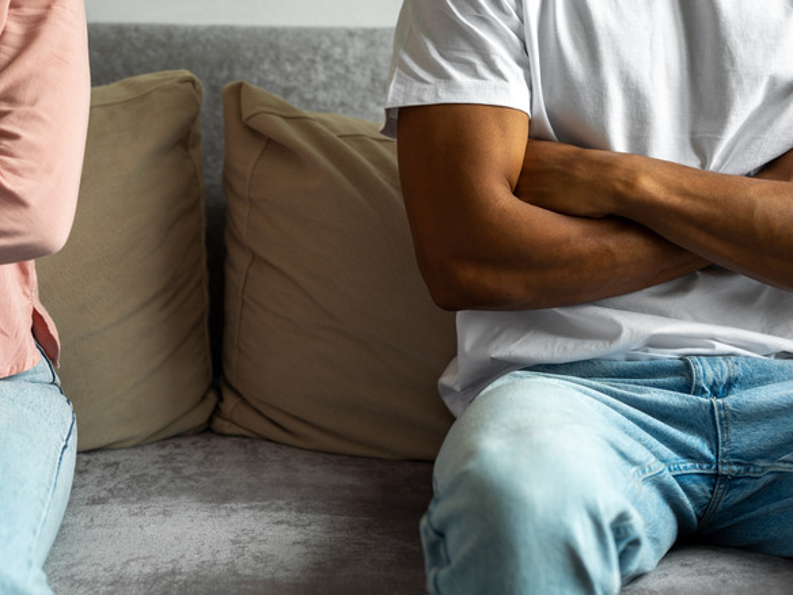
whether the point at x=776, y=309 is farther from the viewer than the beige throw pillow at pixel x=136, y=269 No
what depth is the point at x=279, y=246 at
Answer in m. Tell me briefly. The camera sees the point at x=279, y=246 at a depth of 1.713 m.
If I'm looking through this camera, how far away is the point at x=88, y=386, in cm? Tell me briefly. The range from the camera to the point at x=88, y=386 is 167.2 cm.
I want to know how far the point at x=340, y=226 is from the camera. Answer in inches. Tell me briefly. Seen from the camera, the point at x=340, y=226 lies at a depth of 66.3 in.
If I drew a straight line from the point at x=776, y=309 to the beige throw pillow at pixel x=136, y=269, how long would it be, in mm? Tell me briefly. Straight-line distance, the point at x=776, y=309 to the beige throw pillow at pixel x=136, y=269: 711 mm.
